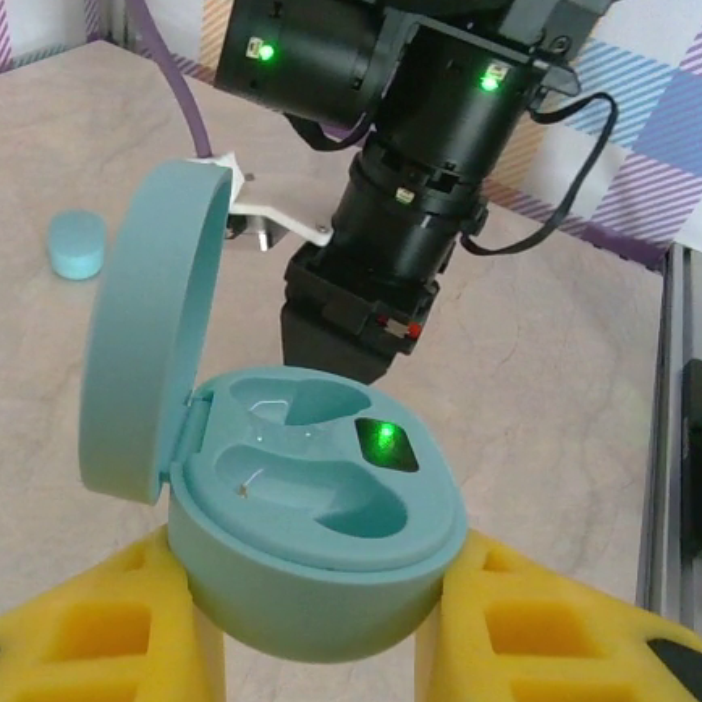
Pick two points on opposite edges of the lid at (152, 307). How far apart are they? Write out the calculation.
True size: about 4.7 cm
Opposite edges: (113, 495), (183, 160)
Size in the image = sqrt((183 - 113)^2 + (495 - 160)^2) = 342 px
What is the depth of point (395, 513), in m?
0.080
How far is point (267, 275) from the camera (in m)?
0.514
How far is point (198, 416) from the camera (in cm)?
9.4
